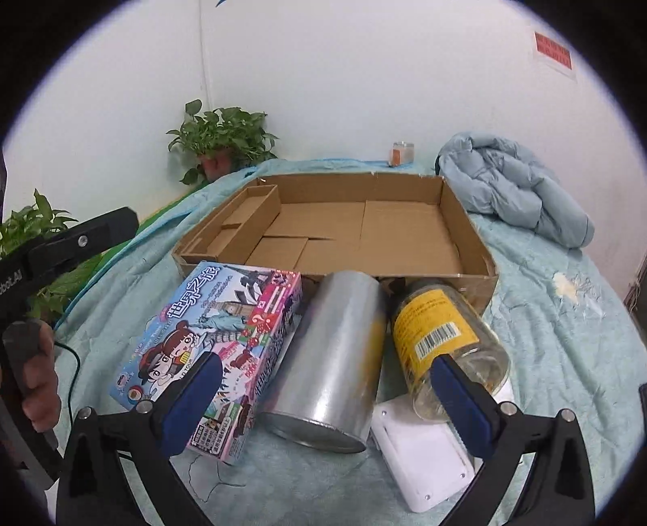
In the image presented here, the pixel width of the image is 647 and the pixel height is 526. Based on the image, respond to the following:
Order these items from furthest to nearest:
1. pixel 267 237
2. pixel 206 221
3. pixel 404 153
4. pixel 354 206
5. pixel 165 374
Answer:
1. pixel 404 153
2. pixel 354 206
3. pixel 267 237
4. pixel 206 221
5. pixel 165 374

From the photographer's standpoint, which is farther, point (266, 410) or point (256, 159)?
point (256, 159)

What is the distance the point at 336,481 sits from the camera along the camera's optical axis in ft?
0.509

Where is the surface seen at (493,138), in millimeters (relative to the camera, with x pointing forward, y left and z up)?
(444, -425, 352)

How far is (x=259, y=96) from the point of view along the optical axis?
0.845m

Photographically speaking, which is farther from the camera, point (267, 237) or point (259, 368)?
point (267, 237)

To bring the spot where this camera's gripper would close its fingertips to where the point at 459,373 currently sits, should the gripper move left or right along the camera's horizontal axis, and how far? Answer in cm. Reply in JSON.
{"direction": "right", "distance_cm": 5.3}

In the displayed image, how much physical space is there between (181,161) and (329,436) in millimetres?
1131

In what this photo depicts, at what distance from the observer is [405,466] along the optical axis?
0.144 metres

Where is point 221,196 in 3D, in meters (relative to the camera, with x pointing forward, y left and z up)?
(0.662, 0.307, 0.241)

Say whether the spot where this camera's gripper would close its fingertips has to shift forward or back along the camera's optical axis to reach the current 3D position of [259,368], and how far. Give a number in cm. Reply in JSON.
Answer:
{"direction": "forward", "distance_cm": 3.9}

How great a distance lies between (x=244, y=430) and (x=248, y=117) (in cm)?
106.0

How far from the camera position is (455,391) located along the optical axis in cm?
8.1

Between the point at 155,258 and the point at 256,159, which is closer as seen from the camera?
the point at 155,258

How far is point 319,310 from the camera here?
219 millimetres

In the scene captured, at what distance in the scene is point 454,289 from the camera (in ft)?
0.726

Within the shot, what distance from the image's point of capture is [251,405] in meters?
0.157

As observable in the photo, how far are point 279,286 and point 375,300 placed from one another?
9.2 centimetres

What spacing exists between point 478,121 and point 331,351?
1.093 m

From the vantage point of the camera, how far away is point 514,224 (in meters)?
0.454

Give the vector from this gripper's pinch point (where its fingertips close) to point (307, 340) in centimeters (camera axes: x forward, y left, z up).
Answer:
(6.6, 1.6, -1.4)

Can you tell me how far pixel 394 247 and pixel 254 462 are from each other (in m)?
0.363

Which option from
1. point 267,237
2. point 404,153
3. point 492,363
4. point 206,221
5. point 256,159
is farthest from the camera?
point 256,159

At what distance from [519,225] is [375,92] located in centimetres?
73.8

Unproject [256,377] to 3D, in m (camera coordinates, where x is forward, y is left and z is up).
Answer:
(0.166, 0.050, -0.072)

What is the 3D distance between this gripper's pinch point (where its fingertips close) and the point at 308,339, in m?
0.070

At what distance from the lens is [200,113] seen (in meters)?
0.843
